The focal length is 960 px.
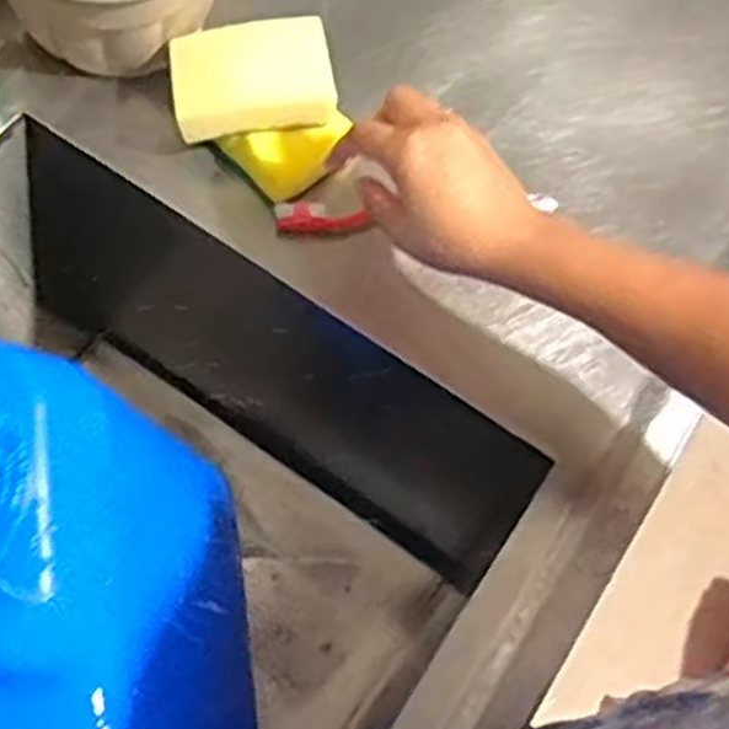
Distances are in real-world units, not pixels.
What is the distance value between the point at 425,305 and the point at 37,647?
33.0cm

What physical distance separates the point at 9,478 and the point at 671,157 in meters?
0.514

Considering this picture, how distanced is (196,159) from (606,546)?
0.361 metres

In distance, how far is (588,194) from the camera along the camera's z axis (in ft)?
2.237

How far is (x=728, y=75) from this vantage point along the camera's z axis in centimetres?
74.3

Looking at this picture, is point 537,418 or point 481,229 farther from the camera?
point 537,418

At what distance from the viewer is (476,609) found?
559 millimetres

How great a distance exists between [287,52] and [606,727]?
45.3cm

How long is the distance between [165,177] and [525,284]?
26.4 cm

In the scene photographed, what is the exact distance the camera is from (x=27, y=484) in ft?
1.309

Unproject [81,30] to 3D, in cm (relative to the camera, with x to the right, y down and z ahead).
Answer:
(-18.3, -21.6, 61.3)

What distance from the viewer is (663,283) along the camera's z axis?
1.581 ft

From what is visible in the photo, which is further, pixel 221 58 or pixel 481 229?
pixel 221 58

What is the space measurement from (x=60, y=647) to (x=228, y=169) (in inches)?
13.74

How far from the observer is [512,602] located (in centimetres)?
55.5

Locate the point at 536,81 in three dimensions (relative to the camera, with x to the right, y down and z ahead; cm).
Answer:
(12.5, -20.7, 71.6)

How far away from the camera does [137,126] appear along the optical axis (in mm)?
653

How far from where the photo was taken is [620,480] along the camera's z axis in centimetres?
59.0

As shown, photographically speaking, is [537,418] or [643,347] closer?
[643,347]

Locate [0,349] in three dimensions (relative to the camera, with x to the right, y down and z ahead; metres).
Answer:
(-0.165, -0.007, 0.428)

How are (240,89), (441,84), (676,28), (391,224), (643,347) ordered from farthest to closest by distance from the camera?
(676,28)
(441,84)
(240,89)
(391,224)
(643,347)

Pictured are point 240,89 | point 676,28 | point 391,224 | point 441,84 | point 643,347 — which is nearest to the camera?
point 643,347

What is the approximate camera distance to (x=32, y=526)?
0.399m
